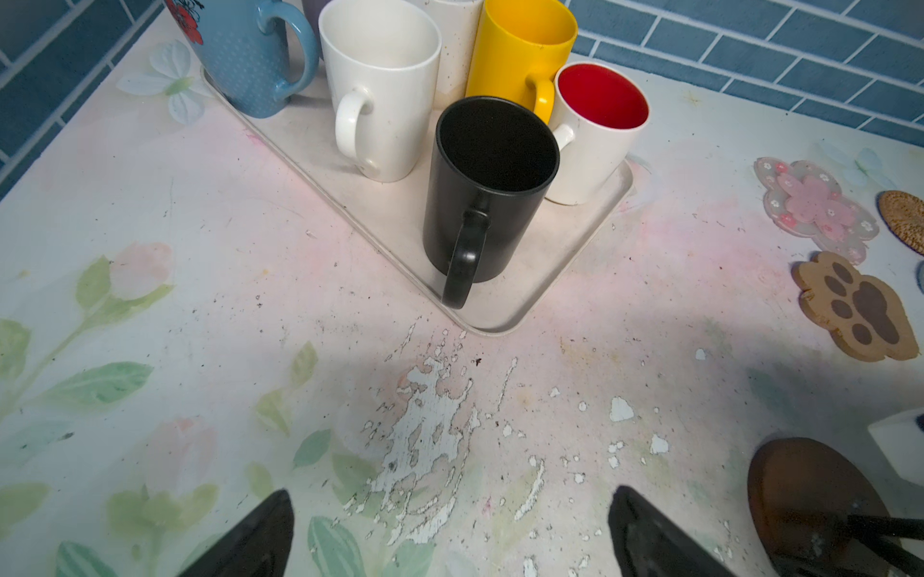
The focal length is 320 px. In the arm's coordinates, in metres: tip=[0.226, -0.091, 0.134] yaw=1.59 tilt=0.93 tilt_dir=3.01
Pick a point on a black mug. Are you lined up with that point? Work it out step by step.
Black mug: pixel (495, 151)
Going straight down, the gripper lands at: (412, 480)
Gap right in the image ~ 0.047 m
Gap up in the image ~ 0.212 m
Image right, in the arm's axes = (cos(yaw), sin(yaw)) = (cos(1.59), sin(1.59)) = (-0.019, 1.000)
Image up, in the arm's axes = (-sin(yaw), cos(yaw)) = (-1.000, -0.019)
Move = gap right * image right + gap up * image up = 0.047 * (-0.019, 1.000) + 0.212 * (-1.000, -0.019) = (-0.213, 0.043) m
Target = tip + move = (0.226, -0.091) + (-0.213, 0.043) = (0.013, -0.048) m
Length of the move = sqrt((-0.213)**2 + 0.043**2) = 0.217 m
Lined up (within 0.02 m)? 0.217 >= 0.02, so no
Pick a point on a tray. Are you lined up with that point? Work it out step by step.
Tray: pixel (383, 209)
Going straight down, the gripper lands at: (412, 480)
Gap right in the image ~ -0.037 m
Gap up in the image ~ 0.204 m
Image right, in the arm's axes = (cos(yaw), sin(yaw)) = (cos(1.59), sin(1.59)) = (-0.019, 1.000)
Image up, in the arm's axes = (-sin(yaw), cos(yaw)) = (-1.000, -0.019)
Move = gap right * image right + gap up * image up = -0.037 * (-0.019, 1.000) + 0.204 * (-1.000, -0.019) = (-0.203, -0.041) m
Target = tip + move = (0.226, -0.091) + (-0.203, -0.041) = (0.023, -0.132) m
Length of the move = sqrt((-0.203)**2 + (-0.041)**2) = 0.207 m
Lined up (within 0.02 m)? 0.207 >= 0.02, so no
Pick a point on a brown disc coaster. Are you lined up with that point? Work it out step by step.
Brown disc coaster: pixel (806, 487)
Going straight down, the gripper lands at: (412, 480)
Gap right in the image ~ 0.297 m
Gap up in the image ~ -0.006 m
Image right, in the arm's axes = (cos(yaw), sin(yaw)) = (cos(1.59), sin(1.59)) = (-0.019, 1.000)
Image up, in the arm's axes = (-sin(yaw), cos(yaw)) = (-1.000, -0.019)
Move = gap right * image right + gap up * image up = 0.297 * (-0.019, 1.000) + (-0.006) * (-1.000, -0.019) = (0.000, 0.297) m
Target = tip + move = (0.226, -0.091) + (0.000, 0.297) = (0.226, 0.206) m
Length of the move = sqrt(0.000**2 + 0.297**2) = 0.297 m
Lined up (within 0.02 m)? 0.297 >= 0.02, so no
